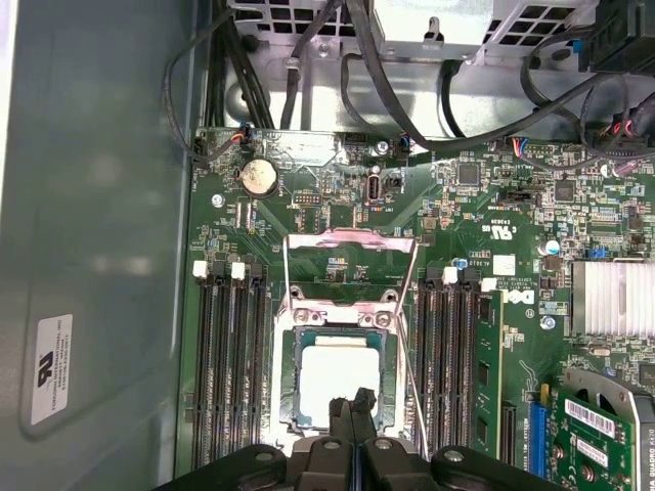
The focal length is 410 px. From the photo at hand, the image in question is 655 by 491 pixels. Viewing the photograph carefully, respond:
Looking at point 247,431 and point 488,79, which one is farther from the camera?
point 488,79

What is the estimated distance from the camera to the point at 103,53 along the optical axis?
5.61 inches

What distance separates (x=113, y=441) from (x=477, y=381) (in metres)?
0.183

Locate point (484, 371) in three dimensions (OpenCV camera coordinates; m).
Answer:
(0.085, 0.065, 0.218)

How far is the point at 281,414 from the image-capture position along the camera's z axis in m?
0.231

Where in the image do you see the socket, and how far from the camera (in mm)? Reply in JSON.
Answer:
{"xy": [298, 410], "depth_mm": 228}

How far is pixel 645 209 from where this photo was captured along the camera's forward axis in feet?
0.794

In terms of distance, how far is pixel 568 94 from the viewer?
0.738ft

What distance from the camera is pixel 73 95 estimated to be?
4.94 inches

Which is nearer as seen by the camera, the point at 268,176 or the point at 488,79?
the point at 268,176

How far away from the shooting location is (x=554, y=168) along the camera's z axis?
0.788 ft

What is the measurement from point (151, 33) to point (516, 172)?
20.9 centimetres

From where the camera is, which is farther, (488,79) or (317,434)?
(488,79)

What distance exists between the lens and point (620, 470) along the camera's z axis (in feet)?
0.560

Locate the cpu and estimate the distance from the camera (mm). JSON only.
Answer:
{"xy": [338, 373], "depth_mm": 226}

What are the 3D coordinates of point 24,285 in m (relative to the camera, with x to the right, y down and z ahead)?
(-0.081, 0.009, 0.108)

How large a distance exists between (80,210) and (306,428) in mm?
165

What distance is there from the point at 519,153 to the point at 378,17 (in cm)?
11.4

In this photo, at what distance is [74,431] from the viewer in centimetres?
13.5
